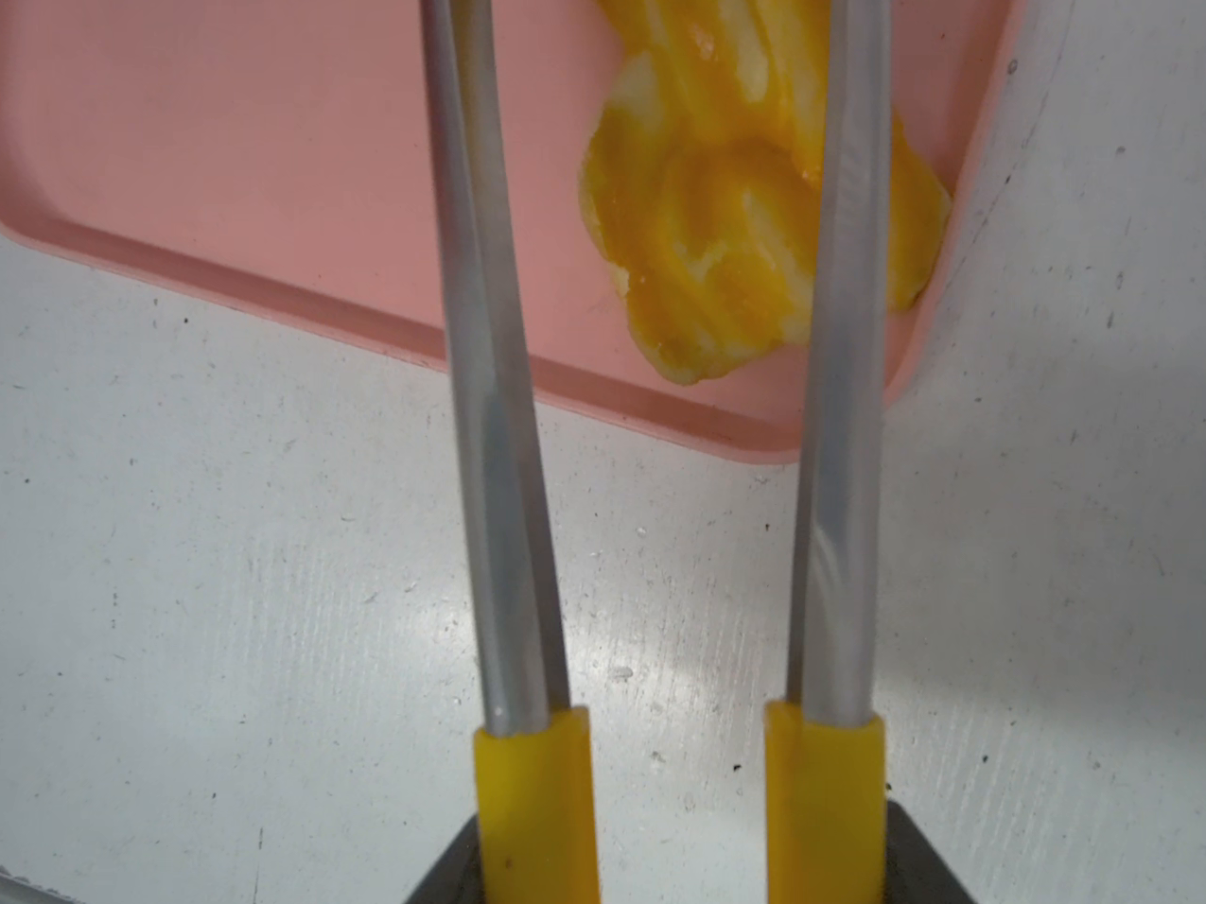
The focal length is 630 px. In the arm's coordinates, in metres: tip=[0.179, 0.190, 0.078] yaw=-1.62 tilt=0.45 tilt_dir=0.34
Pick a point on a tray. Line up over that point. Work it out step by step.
Tray: pixel (190, 112)
Spot straight below the gripper: (700, 662)
Offset right in the image ≈ -0.137 m
Offset up in the image ≈ 0.134 m
Image right, in the arm's axes = (cos(yaw), sin(yaw)) = (cos(-1.62), sin(-1.62)) = (-0.049, -0.999)
Image up, in the arm's axes = (-sin(yaw), cos(yaw)) = (0.999, -0.049)
Move = offset right · image right + offset up · image up = -0.137 · (-0.049, -0.999) + 0.134 · (0.999, -0.049) = (0.141, 0.130) m
New position = tip + move = (0.179, 0.190) + (0.141, 0.130) = (0.320, 0.320) m
Length of the move = √(0.141² + 0.130²) = 0.192 m
Lined up to begin with (within 0.02 m)? 0.192 ≥ 0.02, so no
